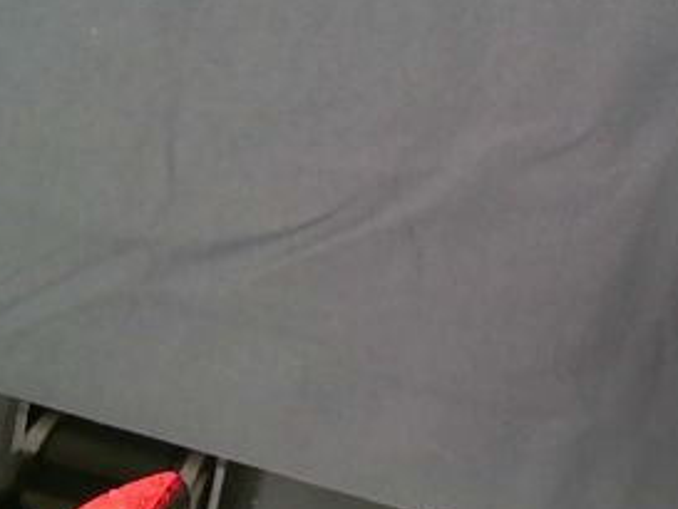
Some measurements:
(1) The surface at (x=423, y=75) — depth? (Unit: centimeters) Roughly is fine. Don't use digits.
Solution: twenty-nine centimetres
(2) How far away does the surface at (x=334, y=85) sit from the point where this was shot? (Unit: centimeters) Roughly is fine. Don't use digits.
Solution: twenty-nine centimetres
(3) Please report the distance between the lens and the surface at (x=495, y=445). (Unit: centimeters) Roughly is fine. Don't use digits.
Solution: thirty-two centimetres
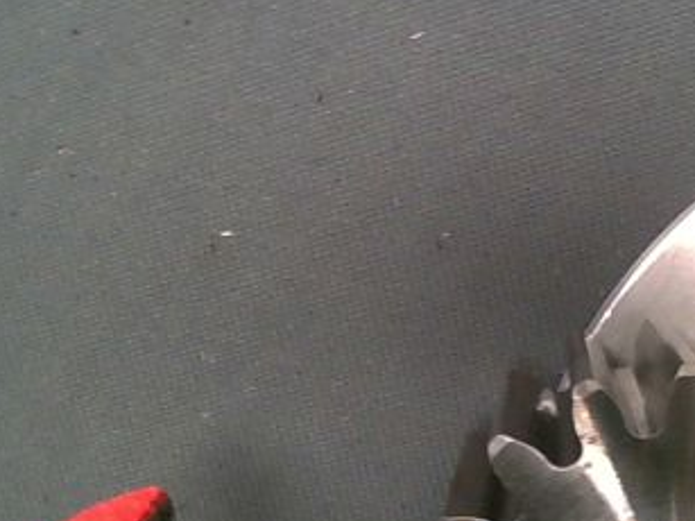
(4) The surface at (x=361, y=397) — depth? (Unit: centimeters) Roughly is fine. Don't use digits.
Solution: twelve centimetres
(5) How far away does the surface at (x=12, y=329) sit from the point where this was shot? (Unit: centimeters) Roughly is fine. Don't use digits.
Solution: thirteen centimetres
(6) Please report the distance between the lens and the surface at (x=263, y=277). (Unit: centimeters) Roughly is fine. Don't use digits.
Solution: twelve centimetres
